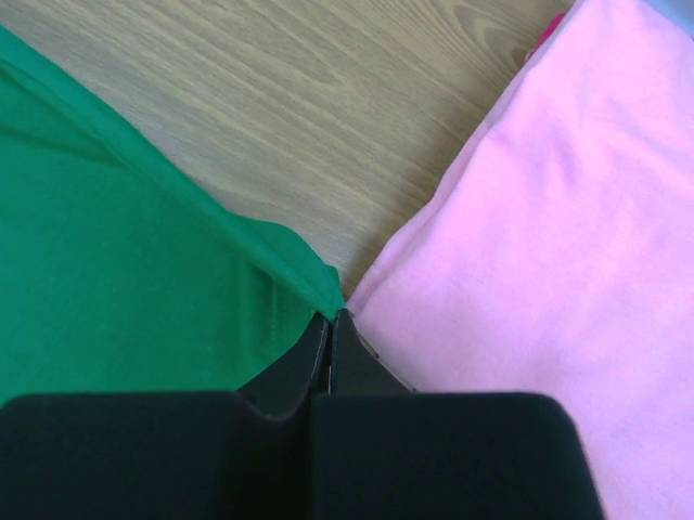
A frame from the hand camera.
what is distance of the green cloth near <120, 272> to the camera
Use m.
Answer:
approximately 0.193m
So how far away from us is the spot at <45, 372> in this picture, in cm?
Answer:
approximately 18.3cm
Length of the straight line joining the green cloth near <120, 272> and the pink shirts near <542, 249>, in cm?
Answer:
approximately 18.4cm
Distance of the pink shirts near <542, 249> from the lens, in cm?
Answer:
approximately 17.2cm
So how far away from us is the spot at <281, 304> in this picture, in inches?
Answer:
approximately 7.7in
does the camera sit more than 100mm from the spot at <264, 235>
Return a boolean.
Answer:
true
